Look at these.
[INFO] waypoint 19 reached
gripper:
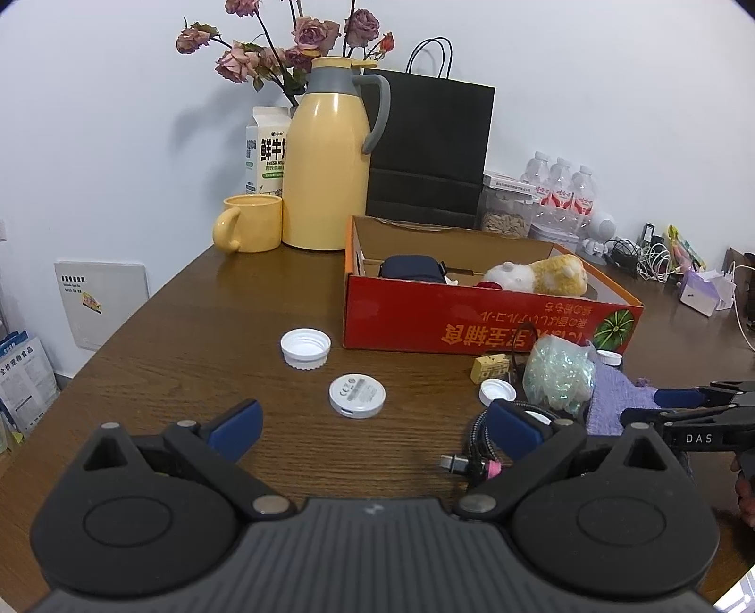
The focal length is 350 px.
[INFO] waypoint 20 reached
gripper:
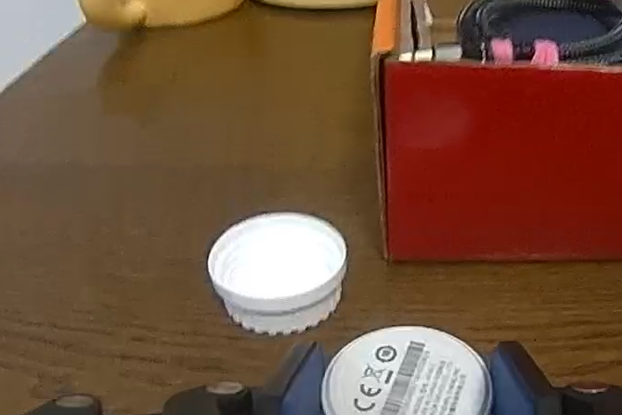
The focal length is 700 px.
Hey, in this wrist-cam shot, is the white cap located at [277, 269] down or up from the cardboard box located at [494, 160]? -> down
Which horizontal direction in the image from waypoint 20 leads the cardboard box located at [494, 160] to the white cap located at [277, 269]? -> left
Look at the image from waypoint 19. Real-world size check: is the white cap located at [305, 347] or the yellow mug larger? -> yellow mug
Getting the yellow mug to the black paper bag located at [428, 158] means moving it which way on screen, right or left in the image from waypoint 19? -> right
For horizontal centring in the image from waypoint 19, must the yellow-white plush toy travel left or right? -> left
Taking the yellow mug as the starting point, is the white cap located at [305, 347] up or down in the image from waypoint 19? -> down
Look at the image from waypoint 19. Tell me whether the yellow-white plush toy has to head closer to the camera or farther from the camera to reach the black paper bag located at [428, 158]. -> farther
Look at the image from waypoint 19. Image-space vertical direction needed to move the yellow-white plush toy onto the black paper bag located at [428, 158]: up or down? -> up
